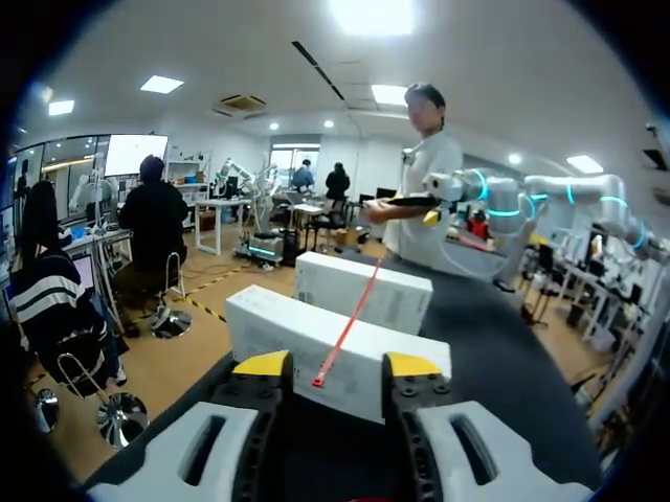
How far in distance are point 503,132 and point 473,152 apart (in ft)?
5.392

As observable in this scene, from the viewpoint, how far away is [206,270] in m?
2.303

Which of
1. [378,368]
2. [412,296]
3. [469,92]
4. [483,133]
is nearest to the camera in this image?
[378,368]

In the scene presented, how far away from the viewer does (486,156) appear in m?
4.098

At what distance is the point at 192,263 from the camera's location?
2.429 meters

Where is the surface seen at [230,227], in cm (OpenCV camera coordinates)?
(-245.5, -69.9, 454.5)

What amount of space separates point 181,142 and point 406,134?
4725mm

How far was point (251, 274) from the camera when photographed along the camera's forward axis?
2400mm

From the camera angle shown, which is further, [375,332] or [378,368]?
[375,332]

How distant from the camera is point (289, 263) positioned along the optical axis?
9.312ft

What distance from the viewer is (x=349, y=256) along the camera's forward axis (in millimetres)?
890

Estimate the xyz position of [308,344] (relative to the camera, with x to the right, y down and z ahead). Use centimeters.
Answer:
(-3.4, 9.2, 22.3)

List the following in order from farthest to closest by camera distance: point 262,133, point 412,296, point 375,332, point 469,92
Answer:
point 262,133
point 469,92
point 412,296
point 375,332

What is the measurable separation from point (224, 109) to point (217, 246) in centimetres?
283.4

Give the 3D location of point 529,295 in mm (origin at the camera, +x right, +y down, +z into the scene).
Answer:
(3181, 623, 2684)

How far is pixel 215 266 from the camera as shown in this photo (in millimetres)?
2451

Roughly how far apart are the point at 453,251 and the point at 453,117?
270.5 centimetres

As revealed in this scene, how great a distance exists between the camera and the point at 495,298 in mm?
656

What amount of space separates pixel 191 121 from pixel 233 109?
3.301ft

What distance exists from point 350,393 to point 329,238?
3917 millimetres

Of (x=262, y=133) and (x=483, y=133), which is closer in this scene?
(x=483, y=133)

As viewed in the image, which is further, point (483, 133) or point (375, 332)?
point (483, 133)

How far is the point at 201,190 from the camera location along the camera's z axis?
405.4cm
